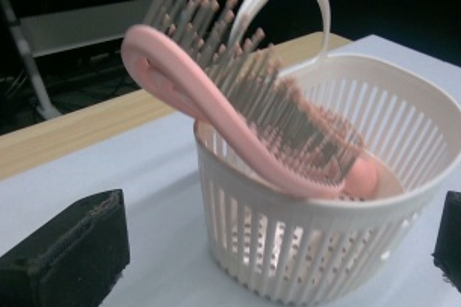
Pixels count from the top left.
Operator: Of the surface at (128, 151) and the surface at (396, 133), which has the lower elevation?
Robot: the surface at (128, 151)
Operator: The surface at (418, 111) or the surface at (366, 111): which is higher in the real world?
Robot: the surface at (418, 111)
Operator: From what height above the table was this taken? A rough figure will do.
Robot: 20 cm
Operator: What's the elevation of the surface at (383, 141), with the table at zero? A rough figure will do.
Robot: 5 cm
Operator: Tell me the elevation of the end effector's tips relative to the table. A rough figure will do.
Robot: 11 cm
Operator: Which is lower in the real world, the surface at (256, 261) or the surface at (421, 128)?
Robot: the surface at (256, 261)
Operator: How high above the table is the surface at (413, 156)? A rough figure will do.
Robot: 6 cm
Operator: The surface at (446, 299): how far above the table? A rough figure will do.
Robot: 0 cm
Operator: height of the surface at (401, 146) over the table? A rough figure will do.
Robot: 6 cm
